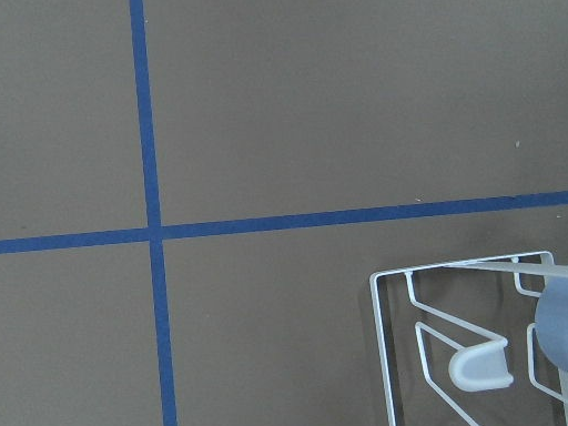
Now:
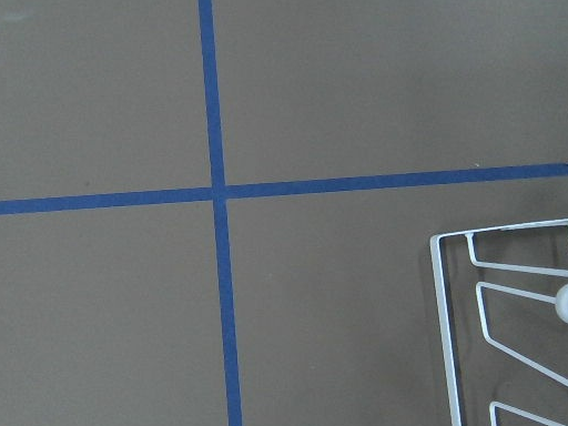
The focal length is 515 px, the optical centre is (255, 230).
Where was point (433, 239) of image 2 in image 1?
[372, 277]
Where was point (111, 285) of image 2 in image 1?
[48, 328]
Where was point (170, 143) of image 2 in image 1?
[105, 184]
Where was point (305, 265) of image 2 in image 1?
[243, 306]
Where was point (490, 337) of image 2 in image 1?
[431, 379]
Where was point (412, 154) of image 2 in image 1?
[351, 191]
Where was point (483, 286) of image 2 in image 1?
[421, 327]
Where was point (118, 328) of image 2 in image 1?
[55, 372]
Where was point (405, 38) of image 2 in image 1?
[343, 72]
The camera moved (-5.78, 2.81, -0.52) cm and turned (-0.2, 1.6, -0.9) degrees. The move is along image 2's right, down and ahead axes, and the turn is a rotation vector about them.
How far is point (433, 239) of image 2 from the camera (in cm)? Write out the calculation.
In image 1: (372, 277)
Lens distortion: small
With the camera's turn undone = (372, 277) rotated by (0.2, -1.6, 0.9) degrees = (356, 277)
Disparity in x = 356 - 433 = -77 px
Pixels from centre = 356 - 255 = 101 px
Depth = (focal length * move right - pixels from centre * move ahead) / disparity = (515 * (-5.78) - 101 * (-0.52)) / (-77) = (-2976.7 - (-52.52)) / (-77) = -2924.18 / (-77) = 38.0 cm
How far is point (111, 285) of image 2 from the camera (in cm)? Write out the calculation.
In image 1: (48, 328)
Lens distortion: small
With the camera's turn undone = (48, 328) rotated by (0.2, -1.6, 0.9) degrees = (30, 324)
Disparity in x = 30 - 111 = -81 px
Pixels from centre = 30 - 255 = -225 px
Depth = (focal length * move right - pixels from centre * move ahead) / disparity = (515 * (-5.78) - (-225) * (-0.52)) / (-81) = (-2976.7 - 117) / (-81) = -3093.7 / (-81) = 38.2 cm
